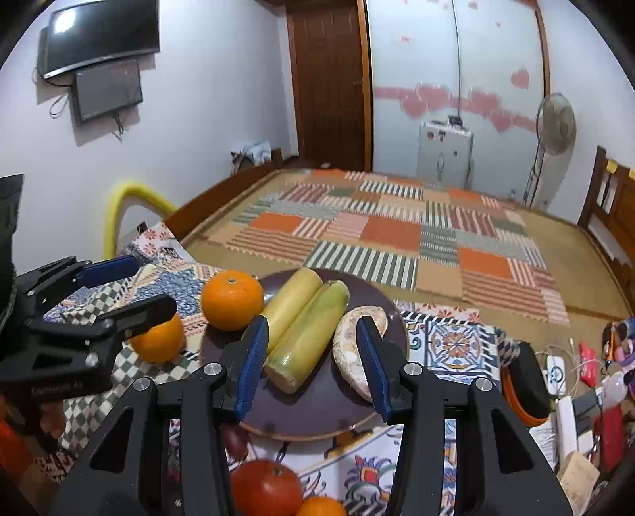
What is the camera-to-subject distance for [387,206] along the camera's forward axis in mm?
884

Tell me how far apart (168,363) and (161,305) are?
5.59 inches

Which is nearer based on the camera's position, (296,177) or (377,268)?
(377,268)

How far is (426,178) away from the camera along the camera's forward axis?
1.484 metres

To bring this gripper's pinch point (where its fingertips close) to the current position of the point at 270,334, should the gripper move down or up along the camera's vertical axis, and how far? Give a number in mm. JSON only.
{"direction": "down", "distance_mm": 25}

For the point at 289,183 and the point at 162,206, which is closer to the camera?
the point at 289,183

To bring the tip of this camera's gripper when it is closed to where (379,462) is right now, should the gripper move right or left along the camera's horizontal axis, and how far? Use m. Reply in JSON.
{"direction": "right", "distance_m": 0.052}

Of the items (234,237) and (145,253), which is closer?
(145,253)

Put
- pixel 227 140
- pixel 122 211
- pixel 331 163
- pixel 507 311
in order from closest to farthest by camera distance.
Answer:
pixel 507 311 < pixel 122 211 < pixel 227 140 < pixel 331 163

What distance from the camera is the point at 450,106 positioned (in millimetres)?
1352

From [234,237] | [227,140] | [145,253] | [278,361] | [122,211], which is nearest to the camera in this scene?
[278,361]

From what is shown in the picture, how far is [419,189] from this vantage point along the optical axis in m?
1.014

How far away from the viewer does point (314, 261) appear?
2.150 ft

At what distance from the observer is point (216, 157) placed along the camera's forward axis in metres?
1.642

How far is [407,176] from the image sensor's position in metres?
1.854

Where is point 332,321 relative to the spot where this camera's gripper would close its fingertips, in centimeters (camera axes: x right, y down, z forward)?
(1.9, 1.5, 8.3)

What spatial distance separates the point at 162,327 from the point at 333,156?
2698 mm

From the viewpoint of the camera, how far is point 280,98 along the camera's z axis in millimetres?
2216

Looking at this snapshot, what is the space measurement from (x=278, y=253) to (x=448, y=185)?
134.2 cm

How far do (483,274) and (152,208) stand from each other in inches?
63.26

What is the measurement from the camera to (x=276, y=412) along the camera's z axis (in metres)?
0.169

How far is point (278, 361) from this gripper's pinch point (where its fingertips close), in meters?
0.063

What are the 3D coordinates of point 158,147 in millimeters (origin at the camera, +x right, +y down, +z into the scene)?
(-904, -695, 1139)

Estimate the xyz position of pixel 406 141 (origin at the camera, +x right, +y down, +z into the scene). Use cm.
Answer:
(76.8, -98.1, 168.6)

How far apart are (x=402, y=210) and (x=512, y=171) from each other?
1.497 meters

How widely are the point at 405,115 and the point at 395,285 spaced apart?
1659 millimetres

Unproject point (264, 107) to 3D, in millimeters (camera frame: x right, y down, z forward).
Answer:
(-444, -1529, 2025)
